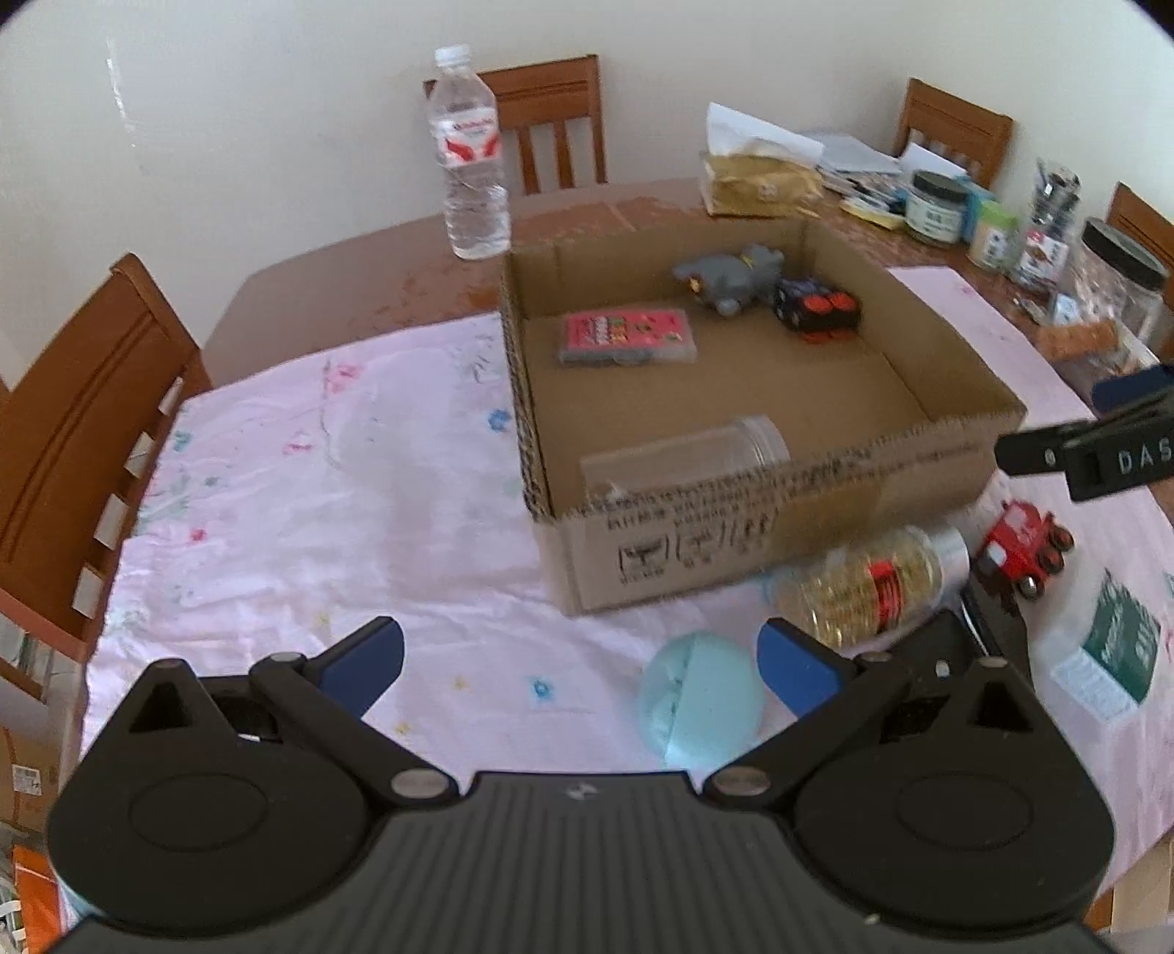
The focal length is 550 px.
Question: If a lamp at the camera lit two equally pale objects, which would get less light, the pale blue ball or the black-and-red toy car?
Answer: The black-and-red toy car.

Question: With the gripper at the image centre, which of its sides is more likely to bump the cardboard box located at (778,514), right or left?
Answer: Right.

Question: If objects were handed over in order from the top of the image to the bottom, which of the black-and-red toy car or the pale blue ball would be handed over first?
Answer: The black-and-red toy car.

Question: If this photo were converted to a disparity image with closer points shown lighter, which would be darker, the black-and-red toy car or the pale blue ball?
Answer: The black-and-red toy car.

